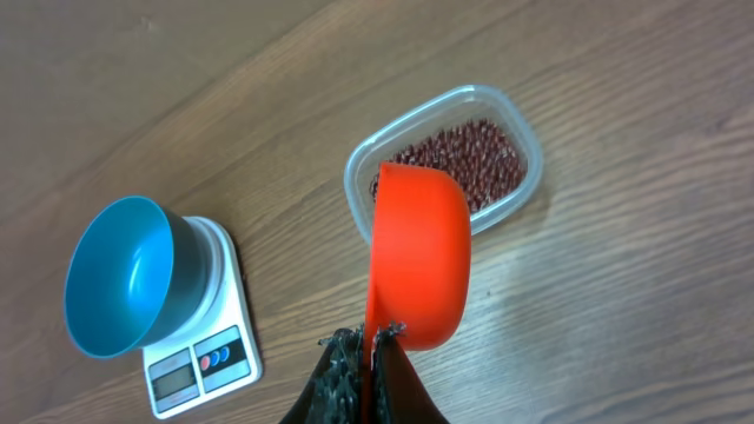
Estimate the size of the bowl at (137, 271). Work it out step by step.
Physical size ~ 16.4 cm
Edge pixels: (89, 354), (174, 214)
Size in the image = sqrt((174 - 89)**2 + (354 - 214)**2) = 164 px
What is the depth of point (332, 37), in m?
0.50
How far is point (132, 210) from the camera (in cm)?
43.2
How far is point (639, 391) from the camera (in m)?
0.28
